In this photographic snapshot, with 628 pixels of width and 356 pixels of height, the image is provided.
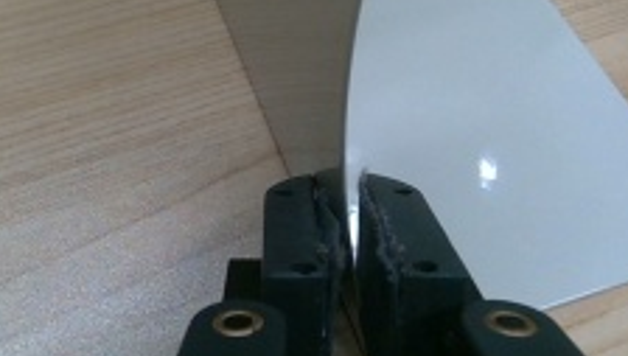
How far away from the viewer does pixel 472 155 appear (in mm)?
131

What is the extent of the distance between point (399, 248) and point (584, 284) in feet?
0.20

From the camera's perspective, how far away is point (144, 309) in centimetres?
10.5

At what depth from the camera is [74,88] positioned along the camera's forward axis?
5.03 inches

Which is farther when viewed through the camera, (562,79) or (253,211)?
(562,79)

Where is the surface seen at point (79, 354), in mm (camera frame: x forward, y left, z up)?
(99, 39, -30)

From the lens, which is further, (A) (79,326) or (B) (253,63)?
(B) (253,63)

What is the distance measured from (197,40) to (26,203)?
5.4 cm

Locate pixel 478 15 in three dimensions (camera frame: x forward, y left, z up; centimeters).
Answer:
(16.0, -4.2, 4.2)

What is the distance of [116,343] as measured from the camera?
0.10m

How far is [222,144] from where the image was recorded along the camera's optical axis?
12.6 centimetres

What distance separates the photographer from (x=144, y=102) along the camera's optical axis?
129 millimetres

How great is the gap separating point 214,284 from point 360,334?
0.100 ft

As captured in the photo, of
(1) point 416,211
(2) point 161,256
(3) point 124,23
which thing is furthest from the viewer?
(3) point 124,23

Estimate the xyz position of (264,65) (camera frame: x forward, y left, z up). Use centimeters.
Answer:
(10.9, 0.9, 2.0)

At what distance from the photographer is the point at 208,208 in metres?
0.12

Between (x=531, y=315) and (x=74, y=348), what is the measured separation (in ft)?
0.24

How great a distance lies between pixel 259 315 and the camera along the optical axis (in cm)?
6.8

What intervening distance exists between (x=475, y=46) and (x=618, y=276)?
6.4cm

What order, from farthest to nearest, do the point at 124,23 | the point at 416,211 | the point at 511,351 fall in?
the point at 124,23 → the point at 416,211 → the point at 511,351

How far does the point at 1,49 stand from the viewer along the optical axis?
0.428 ft

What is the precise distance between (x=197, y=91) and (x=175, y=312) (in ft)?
0.17
